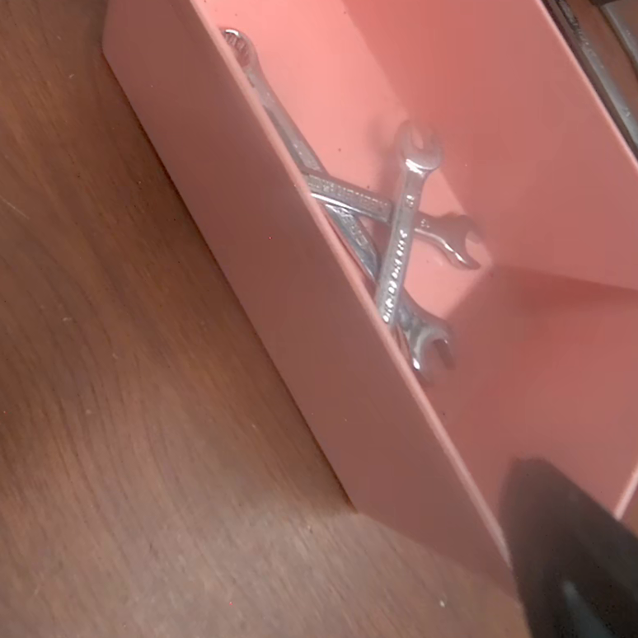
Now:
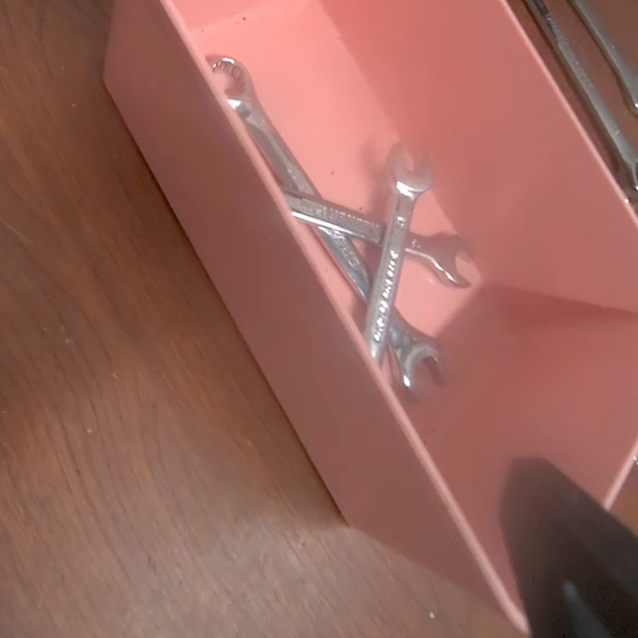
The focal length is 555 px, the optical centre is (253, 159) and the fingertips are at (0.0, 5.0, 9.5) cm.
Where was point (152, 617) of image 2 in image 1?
[154, 606]
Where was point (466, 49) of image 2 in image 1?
[480, 20]
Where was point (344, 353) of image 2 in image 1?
[359, 331]
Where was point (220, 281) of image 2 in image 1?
[224, 259]
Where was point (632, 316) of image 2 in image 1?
out of view
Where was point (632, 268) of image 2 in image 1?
out of view
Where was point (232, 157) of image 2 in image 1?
[239, 122]
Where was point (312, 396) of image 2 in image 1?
[322, 377]
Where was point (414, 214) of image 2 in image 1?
[424, 193]
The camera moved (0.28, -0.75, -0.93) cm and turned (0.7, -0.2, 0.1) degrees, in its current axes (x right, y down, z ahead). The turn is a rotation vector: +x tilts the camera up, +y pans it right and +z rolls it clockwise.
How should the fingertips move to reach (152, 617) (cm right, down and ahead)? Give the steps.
Same point in image 1: (154, 606)
Lens distortion: small
Without the rotation = (154, 606) rotated by (-0.7, 0.2, -0.1) degrees = (156, 617)
Parallax in x = 156 − 152 = 4 px, too small to triangulate
Depth by eye ≈ 18.7 cm
Right of the camera ≈ -3.4 cm
Down from the camera ≈ 14.5 cm
Offset = (right, down, depth) − fingertips = (-3.4, 14.5, 18.7) − (0.0, 5.0, 9.5) = (-3.4, 9.5, 9.2) cm
Between the fingers? no
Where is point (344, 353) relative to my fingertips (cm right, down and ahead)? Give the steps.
Same point in image 1: (359, 331)
Lens distortion: small, but non-square pixels can throw off triangulation
Depth by eye ≈ 16.6 cm
Right of the camera ≈ 2.7 cm
Down from the camera ≈ 5.4 cm
Offset = (right, down, depth) − fingertips = (2.7, 5.4, 16.6) − (0.0, 5.0, 9.5) = (2.7, 0.4, 7.1) cm
Between the fingers? no
